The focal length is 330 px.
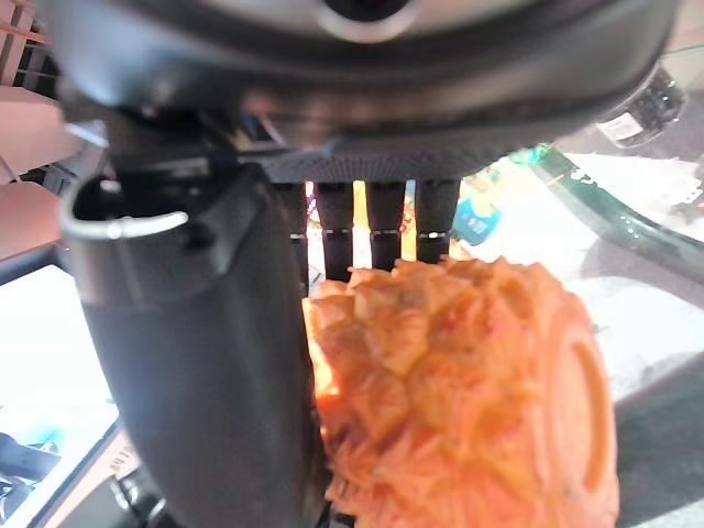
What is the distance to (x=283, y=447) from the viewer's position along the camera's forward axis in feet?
0.225

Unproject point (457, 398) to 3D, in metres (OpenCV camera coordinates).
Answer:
(0.025, 0.029, 0.078)

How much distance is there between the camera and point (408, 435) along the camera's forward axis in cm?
7.8

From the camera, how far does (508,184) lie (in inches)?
19.00

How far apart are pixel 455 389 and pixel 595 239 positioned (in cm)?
43.4

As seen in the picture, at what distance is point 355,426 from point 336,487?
0.015m

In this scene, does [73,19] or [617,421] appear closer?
[73,19]

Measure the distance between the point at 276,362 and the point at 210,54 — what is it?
0.160 feet

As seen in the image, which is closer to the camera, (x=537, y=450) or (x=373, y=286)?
(x=537, y=450)

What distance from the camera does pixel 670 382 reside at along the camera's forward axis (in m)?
0.216

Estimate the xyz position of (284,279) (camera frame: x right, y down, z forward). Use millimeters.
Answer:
(-12, 1, 62)

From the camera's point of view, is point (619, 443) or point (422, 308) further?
point (619, 443)

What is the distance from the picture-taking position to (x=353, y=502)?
0.260ft

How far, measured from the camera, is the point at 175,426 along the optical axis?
2.31 inches

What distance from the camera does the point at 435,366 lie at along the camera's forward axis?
0.083m

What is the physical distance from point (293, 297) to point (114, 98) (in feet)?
0.137

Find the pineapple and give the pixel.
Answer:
(462, 396)

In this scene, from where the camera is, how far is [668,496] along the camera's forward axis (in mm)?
183
